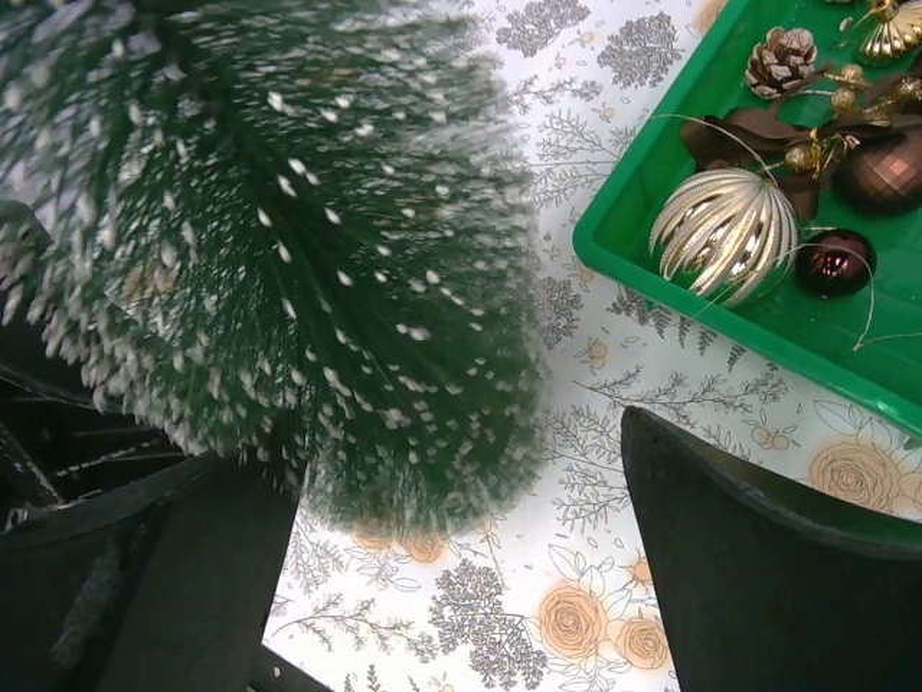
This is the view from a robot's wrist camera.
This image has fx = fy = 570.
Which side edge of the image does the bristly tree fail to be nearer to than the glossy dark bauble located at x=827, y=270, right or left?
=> right
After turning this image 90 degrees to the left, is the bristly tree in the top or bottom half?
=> bottom
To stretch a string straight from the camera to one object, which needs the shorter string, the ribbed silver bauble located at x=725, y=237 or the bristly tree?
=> the bristly tree
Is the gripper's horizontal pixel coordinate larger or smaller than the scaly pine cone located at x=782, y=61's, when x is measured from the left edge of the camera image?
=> smaller
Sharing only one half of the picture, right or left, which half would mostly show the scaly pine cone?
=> right
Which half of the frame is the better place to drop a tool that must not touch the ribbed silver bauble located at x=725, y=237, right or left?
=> left
